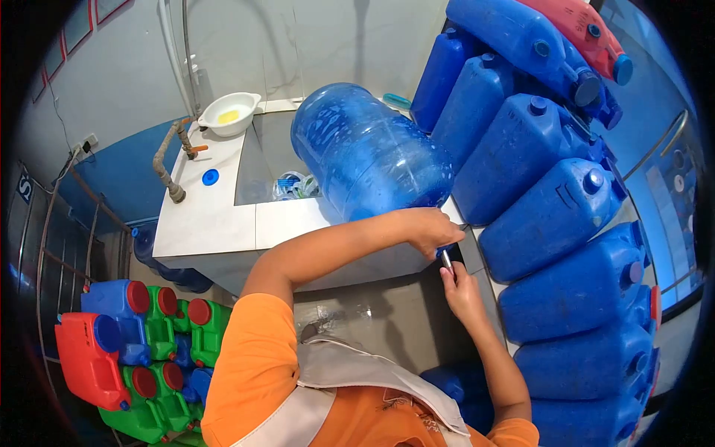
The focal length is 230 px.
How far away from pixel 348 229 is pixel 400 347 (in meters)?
1.187

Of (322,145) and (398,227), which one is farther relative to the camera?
(322,145)

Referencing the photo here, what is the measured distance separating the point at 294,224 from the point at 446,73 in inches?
24.77

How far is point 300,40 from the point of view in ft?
1.930

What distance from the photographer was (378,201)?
1.259ft

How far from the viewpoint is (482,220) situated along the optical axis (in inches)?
22.47

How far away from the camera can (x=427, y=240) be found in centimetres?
36.0

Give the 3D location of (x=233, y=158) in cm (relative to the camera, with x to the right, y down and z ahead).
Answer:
(-40.5, -20.3, 61.5)

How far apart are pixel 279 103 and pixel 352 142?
575mm

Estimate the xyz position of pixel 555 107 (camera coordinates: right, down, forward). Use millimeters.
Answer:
(412, -247, 313)

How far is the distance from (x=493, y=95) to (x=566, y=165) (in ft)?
0.784

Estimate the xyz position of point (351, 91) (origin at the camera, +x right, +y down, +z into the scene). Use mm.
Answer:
(-26, -307, 471)

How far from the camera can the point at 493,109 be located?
0.435m

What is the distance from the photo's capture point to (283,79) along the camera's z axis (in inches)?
27.78

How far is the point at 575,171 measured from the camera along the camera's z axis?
0.951ft

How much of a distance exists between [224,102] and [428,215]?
0.762 metres

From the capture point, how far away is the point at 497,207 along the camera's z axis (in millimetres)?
509

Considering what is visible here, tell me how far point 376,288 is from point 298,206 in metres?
1.018

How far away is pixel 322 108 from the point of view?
44.8cm
